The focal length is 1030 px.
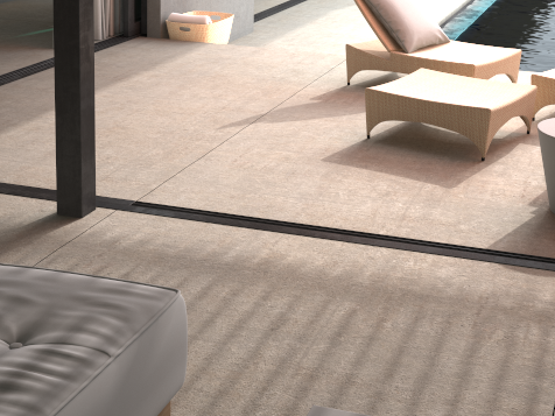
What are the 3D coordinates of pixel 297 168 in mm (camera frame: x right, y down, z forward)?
(106, -205, 5362)

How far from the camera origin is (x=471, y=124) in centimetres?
549

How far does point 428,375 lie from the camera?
3.33 meters

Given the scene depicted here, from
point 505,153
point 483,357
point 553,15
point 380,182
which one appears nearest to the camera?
point 483,357

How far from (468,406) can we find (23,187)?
2599 millimetres

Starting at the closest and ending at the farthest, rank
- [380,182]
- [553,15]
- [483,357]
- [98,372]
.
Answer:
[98,372] → [483,357] → [380,182] → [553,15]

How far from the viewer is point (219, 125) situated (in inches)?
241

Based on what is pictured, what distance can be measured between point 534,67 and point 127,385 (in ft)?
24.3

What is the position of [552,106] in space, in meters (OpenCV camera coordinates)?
(1.81, -0.66, 6.68)

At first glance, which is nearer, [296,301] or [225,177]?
[296,301]

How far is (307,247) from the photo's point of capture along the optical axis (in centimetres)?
430

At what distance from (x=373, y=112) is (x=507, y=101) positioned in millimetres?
756

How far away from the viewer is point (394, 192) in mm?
5019

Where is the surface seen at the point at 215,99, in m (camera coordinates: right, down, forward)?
(-0.41, -0.70, 6.70)

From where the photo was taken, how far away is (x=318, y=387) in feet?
10.7

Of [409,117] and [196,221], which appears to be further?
[409,117]

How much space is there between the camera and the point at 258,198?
4917mm

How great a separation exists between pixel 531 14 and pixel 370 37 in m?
2.81

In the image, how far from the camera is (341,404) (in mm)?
3170

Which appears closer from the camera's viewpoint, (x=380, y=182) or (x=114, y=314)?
(x=114, y=314)

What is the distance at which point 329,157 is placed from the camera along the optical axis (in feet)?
18.2

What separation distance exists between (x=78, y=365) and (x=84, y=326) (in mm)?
184

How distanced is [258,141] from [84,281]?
2.91 meters
